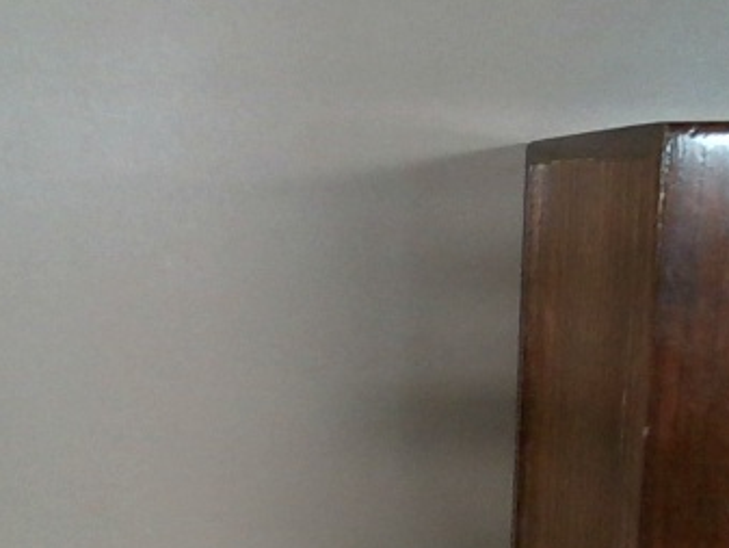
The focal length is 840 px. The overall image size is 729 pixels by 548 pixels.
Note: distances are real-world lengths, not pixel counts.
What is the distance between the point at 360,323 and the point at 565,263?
0.470 ft

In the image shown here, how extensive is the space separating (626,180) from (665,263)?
1.88 inches

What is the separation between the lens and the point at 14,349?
0.519 metres

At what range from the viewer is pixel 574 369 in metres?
0.419

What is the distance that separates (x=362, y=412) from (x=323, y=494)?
0.061 meters

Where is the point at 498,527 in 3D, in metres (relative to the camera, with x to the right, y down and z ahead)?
(0.088, 0.167, 0.545)

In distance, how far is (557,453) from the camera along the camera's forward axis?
1.473 ft

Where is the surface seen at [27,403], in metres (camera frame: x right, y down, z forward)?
(-0.218, 0.084, 0.523)

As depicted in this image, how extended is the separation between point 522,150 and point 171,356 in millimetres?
251

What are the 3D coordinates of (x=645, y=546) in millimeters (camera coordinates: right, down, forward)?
(110, 107, 326)

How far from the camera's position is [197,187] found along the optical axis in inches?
20.22

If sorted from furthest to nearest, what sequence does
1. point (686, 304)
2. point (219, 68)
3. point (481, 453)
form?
1. point (481, 453)
2. point (219, 68)
3. point (686, 304)

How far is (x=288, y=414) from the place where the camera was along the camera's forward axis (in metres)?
0.531

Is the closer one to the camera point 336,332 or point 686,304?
point 686,304

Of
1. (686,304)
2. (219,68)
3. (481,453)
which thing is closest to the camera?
(686,304)

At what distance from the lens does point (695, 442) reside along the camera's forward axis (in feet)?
1.056

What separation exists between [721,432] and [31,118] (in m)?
0.414

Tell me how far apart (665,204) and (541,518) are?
9.30 inches

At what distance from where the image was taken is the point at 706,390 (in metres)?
0.320

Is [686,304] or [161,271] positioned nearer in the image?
[686,304]

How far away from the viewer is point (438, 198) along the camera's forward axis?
0.520 m

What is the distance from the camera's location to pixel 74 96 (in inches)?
19.86

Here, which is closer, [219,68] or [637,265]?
[637,265]
